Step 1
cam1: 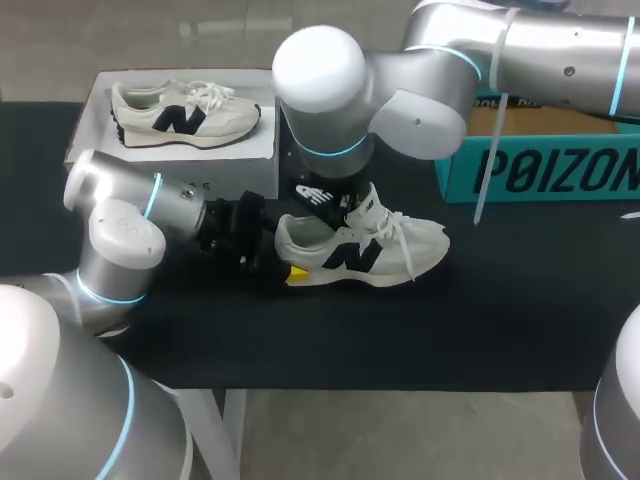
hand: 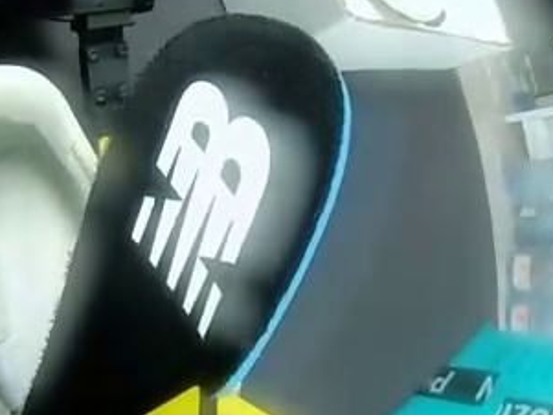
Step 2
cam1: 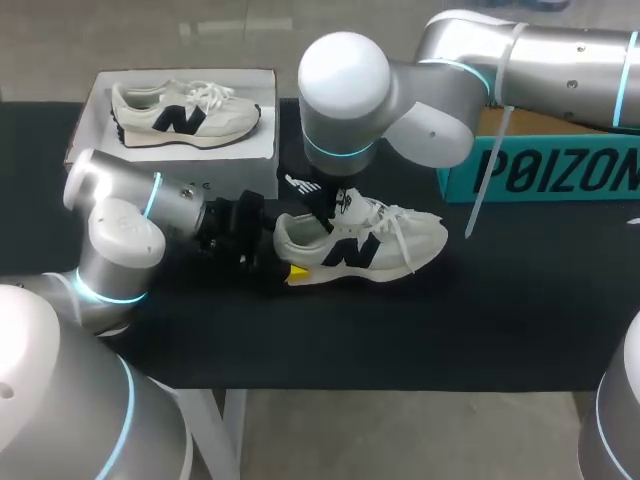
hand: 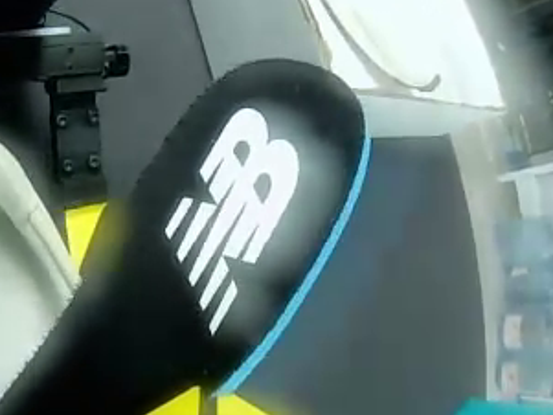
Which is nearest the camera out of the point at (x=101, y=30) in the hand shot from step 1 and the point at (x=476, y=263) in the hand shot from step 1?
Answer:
the point at (x=101, y=30) in the hand shot from step 1
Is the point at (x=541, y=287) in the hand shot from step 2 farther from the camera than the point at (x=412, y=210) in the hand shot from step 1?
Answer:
yes
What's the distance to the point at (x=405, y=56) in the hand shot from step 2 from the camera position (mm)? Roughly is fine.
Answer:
350 mm
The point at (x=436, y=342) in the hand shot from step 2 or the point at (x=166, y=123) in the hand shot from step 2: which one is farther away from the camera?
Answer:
the point at (x=436, y=342) in the hand shot from step 2
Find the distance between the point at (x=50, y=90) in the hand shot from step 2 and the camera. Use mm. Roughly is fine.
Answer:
138 mm
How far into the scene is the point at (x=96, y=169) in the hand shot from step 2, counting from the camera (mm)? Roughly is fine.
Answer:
160 mm
